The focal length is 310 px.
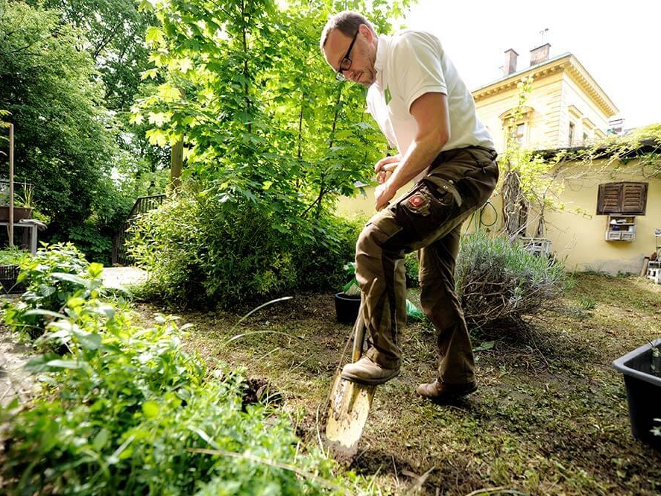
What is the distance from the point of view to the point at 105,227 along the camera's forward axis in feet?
37.7

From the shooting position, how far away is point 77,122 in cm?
1039

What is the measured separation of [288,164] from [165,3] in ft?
5.76

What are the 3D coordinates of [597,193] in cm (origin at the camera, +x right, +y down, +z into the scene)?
(667, -136, 754)

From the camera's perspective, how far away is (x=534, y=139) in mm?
12836

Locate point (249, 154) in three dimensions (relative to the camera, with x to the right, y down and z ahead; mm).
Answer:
(-779, -899, 3038)

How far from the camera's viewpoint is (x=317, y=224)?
360 centimetres

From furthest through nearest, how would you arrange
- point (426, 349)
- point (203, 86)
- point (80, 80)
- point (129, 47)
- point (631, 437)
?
point (129, 47) > point (80, 80) > point (203, 86) > point (426, 349) > point (631, 437)

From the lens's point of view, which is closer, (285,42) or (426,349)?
(426,349)

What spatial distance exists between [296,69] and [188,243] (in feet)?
7.10

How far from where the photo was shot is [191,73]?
10.9 feet

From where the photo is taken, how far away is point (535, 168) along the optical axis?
5578 millimetres

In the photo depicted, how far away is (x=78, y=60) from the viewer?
1034 cm

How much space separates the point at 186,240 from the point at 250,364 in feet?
5.52

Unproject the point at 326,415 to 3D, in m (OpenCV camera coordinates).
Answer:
(-0.02, 0.74, 1.37)

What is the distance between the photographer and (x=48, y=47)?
388 inches

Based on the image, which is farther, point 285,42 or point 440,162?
point 285,42

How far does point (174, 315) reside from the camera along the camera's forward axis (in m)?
2.86

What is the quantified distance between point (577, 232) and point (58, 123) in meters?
15.1

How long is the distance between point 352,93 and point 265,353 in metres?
2.87

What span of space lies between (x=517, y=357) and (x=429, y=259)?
119 cm

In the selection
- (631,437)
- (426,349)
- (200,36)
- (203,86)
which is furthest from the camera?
(203,86)

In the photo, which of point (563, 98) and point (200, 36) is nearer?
point (200, 36)
